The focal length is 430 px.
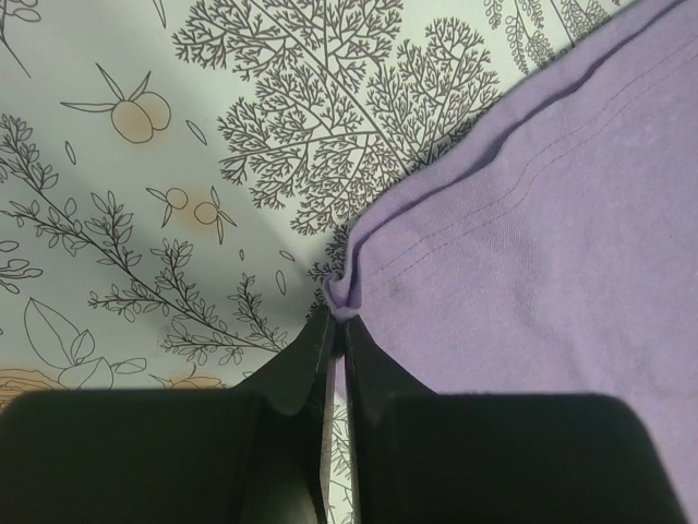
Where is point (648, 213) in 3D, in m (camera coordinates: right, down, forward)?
(0.124, -0.021, 0.170)

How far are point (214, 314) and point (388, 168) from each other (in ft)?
0.24

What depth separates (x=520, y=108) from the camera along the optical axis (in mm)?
137

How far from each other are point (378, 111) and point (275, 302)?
0.07 m

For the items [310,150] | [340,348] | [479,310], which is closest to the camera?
[340,348]

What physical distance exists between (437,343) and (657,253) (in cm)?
10.5

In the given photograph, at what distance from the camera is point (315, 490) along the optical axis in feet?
0.21

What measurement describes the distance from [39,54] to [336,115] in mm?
74

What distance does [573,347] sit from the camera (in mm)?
189

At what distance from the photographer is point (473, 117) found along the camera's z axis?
135mm

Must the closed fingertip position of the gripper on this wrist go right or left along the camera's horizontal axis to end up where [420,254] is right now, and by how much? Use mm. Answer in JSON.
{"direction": "right", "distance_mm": 29}

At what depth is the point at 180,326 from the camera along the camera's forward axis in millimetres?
139

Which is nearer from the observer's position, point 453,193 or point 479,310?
point 453,193

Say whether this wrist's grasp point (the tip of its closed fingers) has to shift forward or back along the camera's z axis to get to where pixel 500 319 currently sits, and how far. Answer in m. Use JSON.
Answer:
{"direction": "forward", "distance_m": 0.021}

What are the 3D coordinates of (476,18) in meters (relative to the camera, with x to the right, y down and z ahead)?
(0.039, -0.072, 0.123)

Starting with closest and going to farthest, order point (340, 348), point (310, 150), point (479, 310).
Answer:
1. point (340, 348)
2. point (310, 150)
3. point (479, 310)

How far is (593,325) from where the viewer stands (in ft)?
0.62

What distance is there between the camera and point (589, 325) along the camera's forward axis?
18.8cm

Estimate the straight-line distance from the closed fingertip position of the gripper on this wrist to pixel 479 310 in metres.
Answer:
0.06

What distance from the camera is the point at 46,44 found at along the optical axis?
100mm

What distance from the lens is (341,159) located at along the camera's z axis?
0.13 metres

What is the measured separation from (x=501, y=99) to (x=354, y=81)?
0.05m

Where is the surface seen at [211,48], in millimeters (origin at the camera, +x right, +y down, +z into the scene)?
(-33, -56, 109)

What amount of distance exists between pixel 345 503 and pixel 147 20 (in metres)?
0.20

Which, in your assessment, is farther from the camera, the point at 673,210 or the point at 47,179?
the point at 673,210

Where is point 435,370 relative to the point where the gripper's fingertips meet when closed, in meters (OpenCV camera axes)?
(0.040, 0.025, 0.026)

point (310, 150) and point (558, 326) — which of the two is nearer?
point (310, 150)
